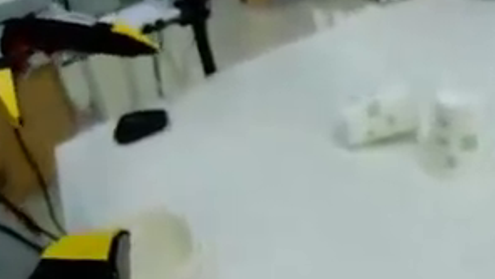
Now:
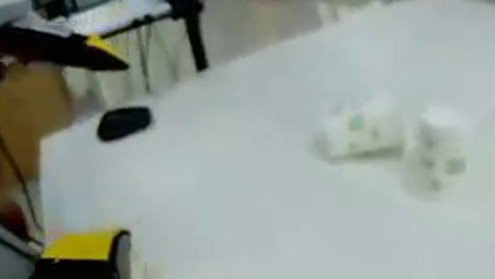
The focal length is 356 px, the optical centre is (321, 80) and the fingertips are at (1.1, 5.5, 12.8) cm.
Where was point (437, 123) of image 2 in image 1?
[450, 102]
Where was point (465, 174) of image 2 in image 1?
[478, 151]
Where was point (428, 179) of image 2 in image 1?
[444, 156]
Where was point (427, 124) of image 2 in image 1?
[441, 104]
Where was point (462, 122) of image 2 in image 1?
[474, 100]
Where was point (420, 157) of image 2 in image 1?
[435, 138]
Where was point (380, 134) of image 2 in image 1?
[396, 120]
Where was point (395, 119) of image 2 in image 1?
[410, 105]
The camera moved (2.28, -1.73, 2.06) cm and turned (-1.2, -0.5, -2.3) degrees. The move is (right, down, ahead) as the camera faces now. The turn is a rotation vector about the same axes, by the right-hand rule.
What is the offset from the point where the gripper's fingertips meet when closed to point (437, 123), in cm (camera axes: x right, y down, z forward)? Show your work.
In image 1: (450, 102)
Lens distortion: small
With the camera's turn undone = (450, 102) rotated by (1.2, 0.5, 2.3) degrees = (453, 100)
Shift in y = 100 − 123 = -23 px
Pixels from centre = 100 − 80 = 20 px
Depth = (focal length × move down − pixels from centre × move ahead) / shift = (356 × (-1.73) − 20 × 2.06) / (-23) = (-615.88 − 41.2) / (-23) = -657.08 / (-23) = 28.6 cm
Right of the camera ≈ 9.7 cm
Down from the camera ≈ 3.6 cm
From the fingertips = (right, down, depth) − fingertips = (9.7, 3.6, 28.6) − (1.1, 5.5, 12.8) = (8.6, -1.9, 15.8) cm
Is that point where the fingertips would close? no
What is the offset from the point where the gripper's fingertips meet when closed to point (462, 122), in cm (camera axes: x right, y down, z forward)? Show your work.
In image 1: (474, 100)
Lens distortion: large, but it mostly cancels out here
With the camera's turn undone = (474, 100) rotated by (1.2, 0.5, 2.3) degrees = (477, 99)
Shift in y = 99 − 122 = -23 px
Pixels from centre = 99 − 80 = 19 px
Depth = (focal length × move down − pixels from centre × move ahead) / shift = (356 × (-1.73) − 19 × 2.06) / (-23) = (-615.88 − 39.14) / (-23) = -655.02 / (-23) = 28.5 cm
Right of the camera ≈ 12.0 cm
Down from the camera ≈ 3.6 cm
From the fingertips = (right, down, depth) − fingertips = (12.0, 3.6, 28.5) − (1.1, 5.5, 12.8) = (10.9, -1.9, 15.7) cm
Is that point where the fingertips would close? no
